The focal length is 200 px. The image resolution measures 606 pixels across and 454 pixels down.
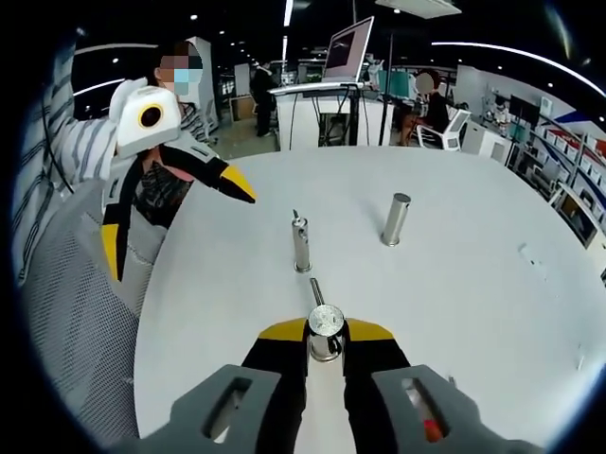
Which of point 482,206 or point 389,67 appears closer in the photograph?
point 482,206

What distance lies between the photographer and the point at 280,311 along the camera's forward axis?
17.5 centimetres

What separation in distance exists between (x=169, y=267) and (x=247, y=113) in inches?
205.03

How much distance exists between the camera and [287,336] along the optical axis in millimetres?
91

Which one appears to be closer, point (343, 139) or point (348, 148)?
point (348, 148)

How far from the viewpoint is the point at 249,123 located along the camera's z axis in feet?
14.286

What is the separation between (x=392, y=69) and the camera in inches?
48.10

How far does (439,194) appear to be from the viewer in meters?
0.334

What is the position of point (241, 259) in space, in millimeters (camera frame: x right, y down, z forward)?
(-86, 32, 222)

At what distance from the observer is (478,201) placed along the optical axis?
32.2 cm

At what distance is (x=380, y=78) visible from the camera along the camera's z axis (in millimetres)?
1392

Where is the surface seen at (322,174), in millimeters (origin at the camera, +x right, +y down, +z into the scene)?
(13, -112, 379)

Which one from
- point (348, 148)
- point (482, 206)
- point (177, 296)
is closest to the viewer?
point (177, 296)

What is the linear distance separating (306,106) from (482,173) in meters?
1.670

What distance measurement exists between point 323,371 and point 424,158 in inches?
21.95

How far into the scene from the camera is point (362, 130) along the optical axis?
178.6cm

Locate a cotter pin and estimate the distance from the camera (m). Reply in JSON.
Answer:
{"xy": [316, 288], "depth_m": 0.187}

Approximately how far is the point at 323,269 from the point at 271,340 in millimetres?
131
